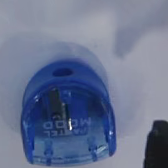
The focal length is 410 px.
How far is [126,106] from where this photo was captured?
0.173 m

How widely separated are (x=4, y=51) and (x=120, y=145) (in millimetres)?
65

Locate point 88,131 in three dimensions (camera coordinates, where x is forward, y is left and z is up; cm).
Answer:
(15.6, -0.2, -1.8)

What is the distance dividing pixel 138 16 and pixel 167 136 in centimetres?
6.2

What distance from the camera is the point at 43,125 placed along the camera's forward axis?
15.4cm

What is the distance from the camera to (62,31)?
15.7cm

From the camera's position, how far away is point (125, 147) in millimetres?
182

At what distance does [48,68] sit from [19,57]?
1.3 centimetres

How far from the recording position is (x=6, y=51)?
15.9cm

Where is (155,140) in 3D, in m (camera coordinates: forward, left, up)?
(0.109, -0.019, -0.015)

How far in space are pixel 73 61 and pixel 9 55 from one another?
2.6cm

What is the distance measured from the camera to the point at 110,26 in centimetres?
15.7

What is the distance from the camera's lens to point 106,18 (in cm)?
15.6

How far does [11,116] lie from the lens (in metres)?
0.171

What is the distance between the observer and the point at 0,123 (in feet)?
0.566

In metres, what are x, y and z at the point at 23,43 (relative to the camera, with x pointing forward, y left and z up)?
(0.158, 0.024, 0.016)

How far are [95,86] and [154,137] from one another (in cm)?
4.6
